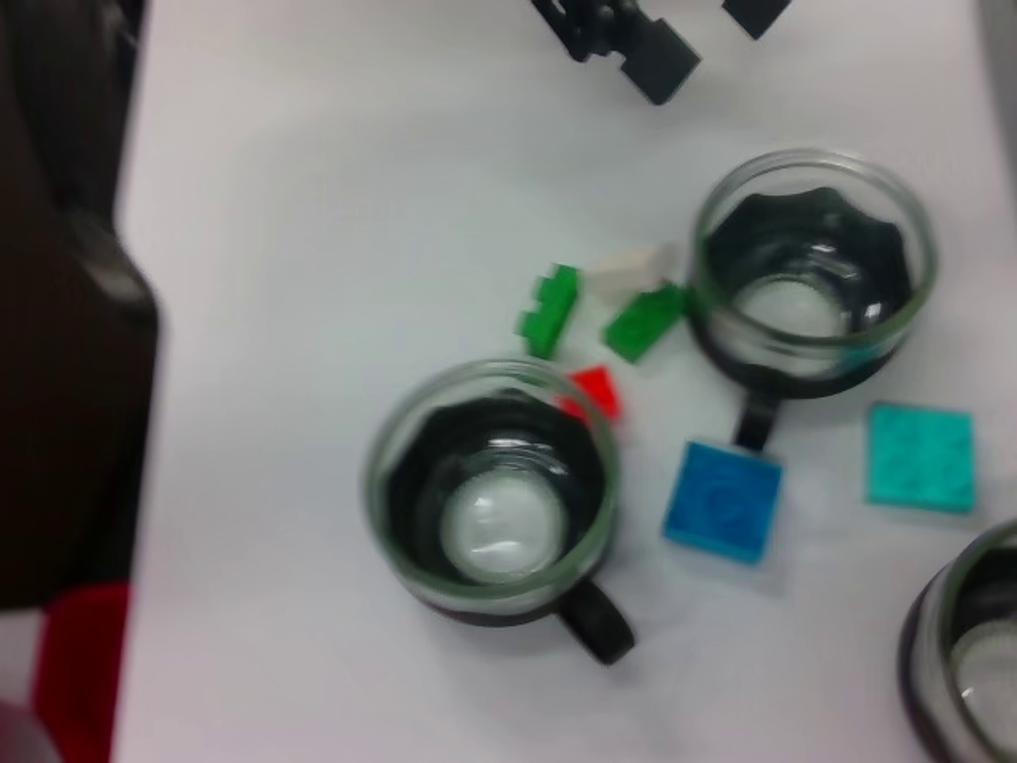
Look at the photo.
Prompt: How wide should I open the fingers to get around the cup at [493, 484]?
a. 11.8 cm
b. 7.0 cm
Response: b. 7.0 cm

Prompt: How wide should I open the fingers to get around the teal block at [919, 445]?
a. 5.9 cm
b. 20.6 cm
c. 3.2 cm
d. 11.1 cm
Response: c. 3.2 cm

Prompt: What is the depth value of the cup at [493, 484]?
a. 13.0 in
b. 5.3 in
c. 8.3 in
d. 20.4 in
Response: a. 13.0 in

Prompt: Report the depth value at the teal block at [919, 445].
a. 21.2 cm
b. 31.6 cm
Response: b. 31.6 cm

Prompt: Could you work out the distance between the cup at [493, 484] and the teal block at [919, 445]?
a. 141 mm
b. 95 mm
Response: a. 141 mm

